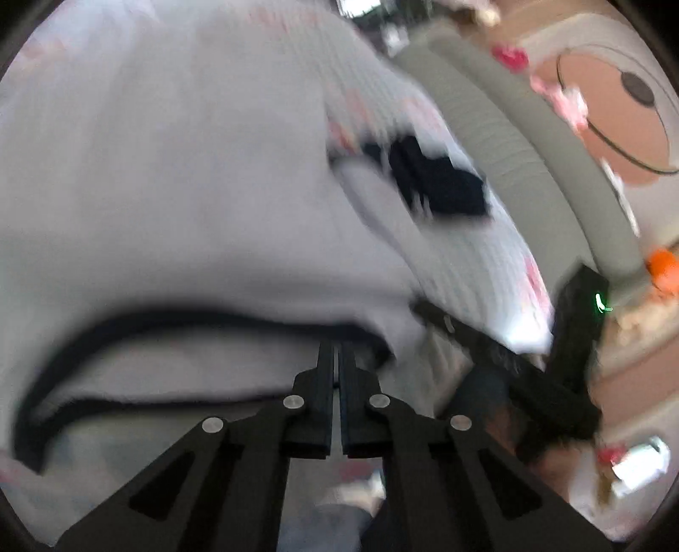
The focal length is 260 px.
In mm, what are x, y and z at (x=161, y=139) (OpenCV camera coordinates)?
(-116, -96, 130)

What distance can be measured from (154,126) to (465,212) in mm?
412

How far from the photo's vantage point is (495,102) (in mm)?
716

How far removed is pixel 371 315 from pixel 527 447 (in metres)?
0.145

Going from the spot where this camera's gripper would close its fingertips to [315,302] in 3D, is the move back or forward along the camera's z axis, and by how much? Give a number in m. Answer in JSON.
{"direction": "forward", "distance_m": 0.024}

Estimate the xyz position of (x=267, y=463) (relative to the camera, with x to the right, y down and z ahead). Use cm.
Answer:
(-1.6, 4.4, 5.2)

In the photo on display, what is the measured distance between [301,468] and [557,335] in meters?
0.166

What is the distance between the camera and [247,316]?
12.6cm

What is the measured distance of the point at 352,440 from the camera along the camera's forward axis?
0.064 meters

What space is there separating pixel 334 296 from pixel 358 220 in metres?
0.082

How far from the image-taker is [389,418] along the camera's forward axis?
2.69 inches

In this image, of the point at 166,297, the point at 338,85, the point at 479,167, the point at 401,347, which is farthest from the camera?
the point at 479,167

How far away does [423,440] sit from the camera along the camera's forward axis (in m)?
0.058

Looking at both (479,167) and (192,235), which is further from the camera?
(479,167)

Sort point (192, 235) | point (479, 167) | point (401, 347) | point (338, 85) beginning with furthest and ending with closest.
point (479, 167) > point (338, 85) > point (401, 347) > point (192, 235)

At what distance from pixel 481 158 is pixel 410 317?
2.560 feet

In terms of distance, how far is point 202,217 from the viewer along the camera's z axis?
133 mm

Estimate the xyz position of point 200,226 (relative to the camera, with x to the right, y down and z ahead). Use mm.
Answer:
(-74, -31, 130)

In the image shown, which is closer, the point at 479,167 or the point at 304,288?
the point at 304,288

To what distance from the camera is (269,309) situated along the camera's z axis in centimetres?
13.5

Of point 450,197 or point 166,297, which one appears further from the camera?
point 450,197

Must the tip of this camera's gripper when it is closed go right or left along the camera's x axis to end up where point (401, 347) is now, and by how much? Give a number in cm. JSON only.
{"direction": "right", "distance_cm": 5.4}

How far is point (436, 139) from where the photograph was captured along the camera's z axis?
53.5cm

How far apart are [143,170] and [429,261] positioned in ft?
0.943

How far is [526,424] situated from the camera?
0.113 metres

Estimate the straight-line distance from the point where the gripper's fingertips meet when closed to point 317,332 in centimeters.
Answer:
2.6

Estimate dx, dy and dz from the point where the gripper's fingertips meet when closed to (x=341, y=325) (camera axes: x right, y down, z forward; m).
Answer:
(0.005, -0.007, 0.035)
